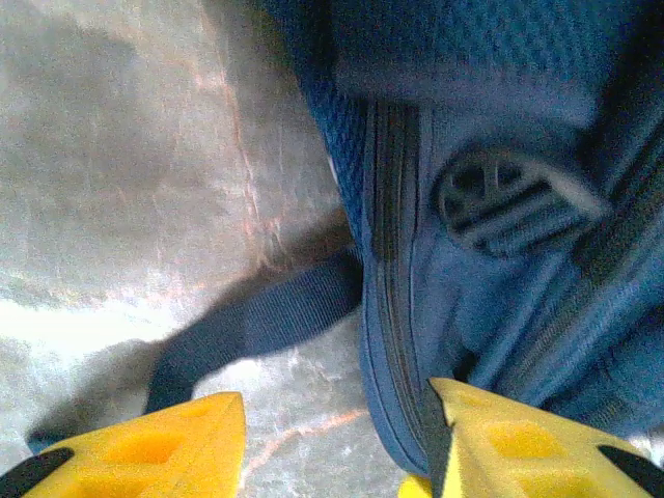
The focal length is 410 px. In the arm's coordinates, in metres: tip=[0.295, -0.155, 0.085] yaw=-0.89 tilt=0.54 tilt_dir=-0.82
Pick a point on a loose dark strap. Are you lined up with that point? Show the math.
Loose dark strap: at (259, 322)
Spot straight below the gripper: (229, 274)
Gap right in the image ~ 0.007 m
Gap up in the image ~ -0.018 m
Image right, in the arm's axes = (cos(yaw), sin(yaw)) = (cos(-0.89), sin(-0.89)) = (0.629, -0.777)
Image up, in the arm's axes = (-sin(yaw), cos(yaw)) = (0.777, 0.629)
Move = gap right * image right + gap up * image up = 0.007 * (0.629, -0.777) + (-0.018) * (0.777, 0.629) = (-0.010, -0.017) m
New position = tip + move = (0.295, -0.155) + (-0.010, -0.017) = (0.285, -0.172) m
Length of the move = sqrt((-0.010)**2 + (-0.017)**2) = 0.01972 m
Lined up (within 0.02 m)? 0.01972 < 0.02, so yes
